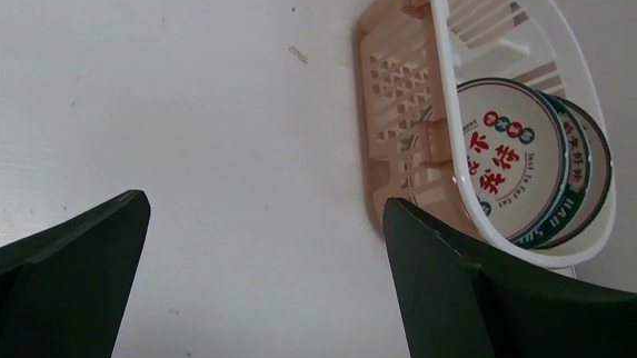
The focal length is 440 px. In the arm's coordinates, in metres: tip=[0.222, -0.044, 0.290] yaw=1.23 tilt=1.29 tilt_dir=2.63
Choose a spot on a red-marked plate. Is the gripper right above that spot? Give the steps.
Red-marked plate: pixel (506, 160)
Spot straight below the gripper: (107, 268)
Offset right in the picture ≈ 0.379 m
Offset up in the picture ≈ 0.128 m
Picture right, in the arm's axes = (cos(yaw), sin(yaw)) = (cos(1.23), sin(1.23)) = (0.334, 0.942)
Picture up, in the arm's axes = (-sin(yaw), cos(yaw)) = (-0.942, 0.334)
Move = offset right × picture right + offset up × picture up = 0.379 × (0.334, 0.942) + 0.128 × (-0.942, 0.334) = (0.006, 0.400) m
Goal = tip + move = (0.222, -0.044) + (0.006, 0.400) = (0.228, 0.356) m
Length of the move = √(0.006² + 0.400²) = 0.400 m
Lined up (within 0.02 m)? 0.400 ≥ 0.02, so no
